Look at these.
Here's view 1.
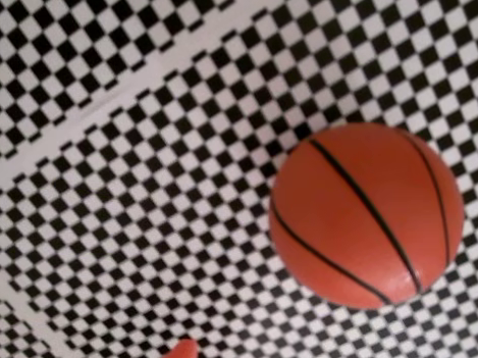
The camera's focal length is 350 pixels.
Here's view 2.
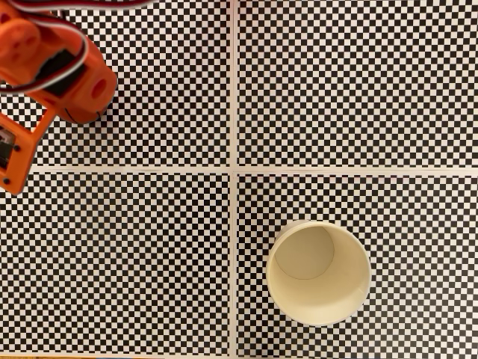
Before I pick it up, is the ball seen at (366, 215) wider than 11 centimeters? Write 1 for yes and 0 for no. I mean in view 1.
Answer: 0
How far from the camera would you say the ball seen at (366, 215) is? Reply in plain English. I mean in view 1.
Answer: 9.8 centimeters, roughly.
